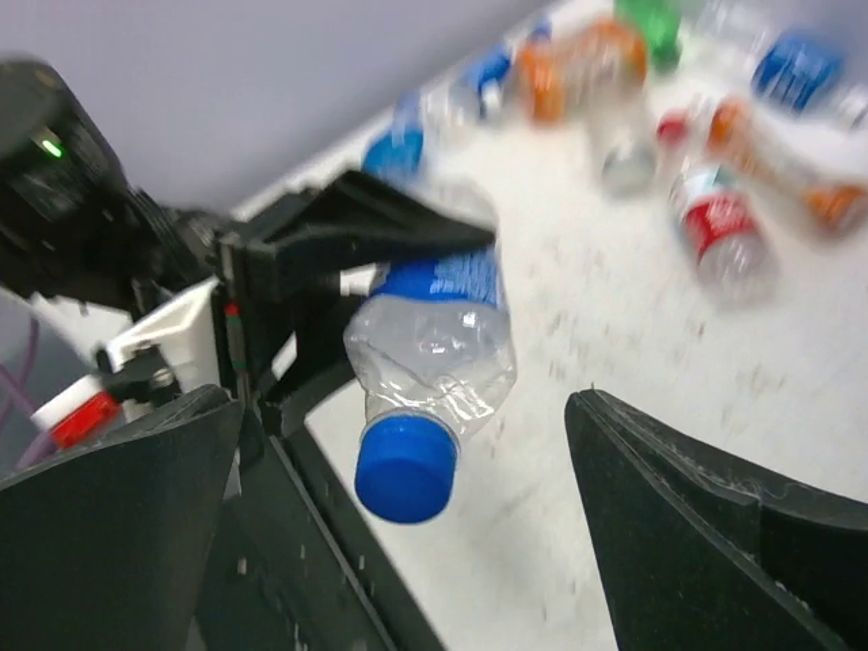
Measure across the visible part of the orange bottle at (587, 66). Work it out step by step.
True size ≈ 15.0 cm
Endpoints: (518, 90), (644, 47)
Size in pixels = √((644 - 518)² + (90 - 47)²) = 133 px
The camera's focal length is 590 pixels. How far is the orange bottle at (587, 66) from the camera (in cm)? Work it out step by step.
Depth = focal length × true size / size in pixels = 590 × 15.0 / 133 = 66.5 cm
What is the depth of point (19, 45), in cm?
58.2
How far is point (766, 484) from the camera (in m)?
0.08
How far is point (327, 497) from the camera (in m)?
0.55
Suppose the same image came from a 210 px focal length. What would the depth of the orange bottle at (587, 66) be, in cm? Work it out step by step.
Depth = focal length × true size / size in pixels = 210 × 15.0 / 133 = 23.7 cm
